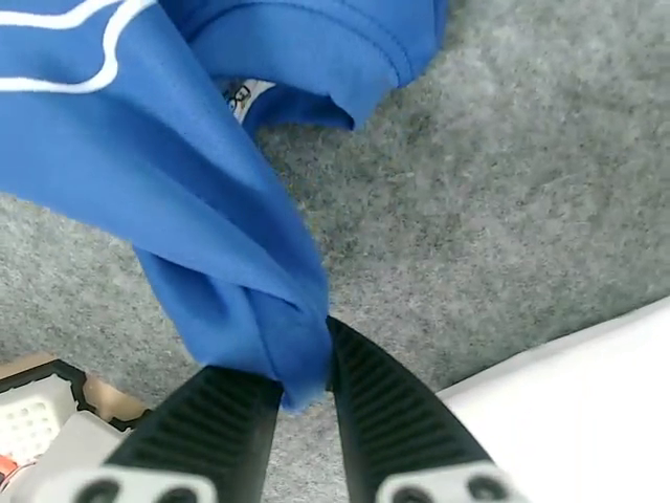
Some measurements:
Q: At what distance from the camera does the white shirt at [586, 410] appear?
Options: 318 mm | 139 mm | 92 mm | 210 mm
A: 210 mm
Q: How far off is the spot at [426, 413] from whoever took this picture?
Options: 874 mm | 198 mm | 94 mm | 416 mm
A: 94 mm
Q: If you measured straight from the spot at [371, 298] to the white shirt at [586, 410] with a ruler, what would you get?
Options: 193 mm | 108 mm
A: 108 mm
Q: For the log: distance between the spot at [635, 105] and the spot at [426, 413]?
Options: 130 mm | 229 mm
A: 130 mm
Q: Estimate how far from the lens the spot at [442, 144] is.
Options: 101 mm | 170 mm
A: 170 mm
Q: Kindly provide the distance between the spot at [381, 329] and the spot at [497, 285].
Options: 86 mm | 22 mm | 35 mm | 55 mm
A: 55 mm
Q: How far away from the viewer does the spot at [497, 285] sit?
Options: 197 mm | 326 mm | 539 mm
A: 197 mm
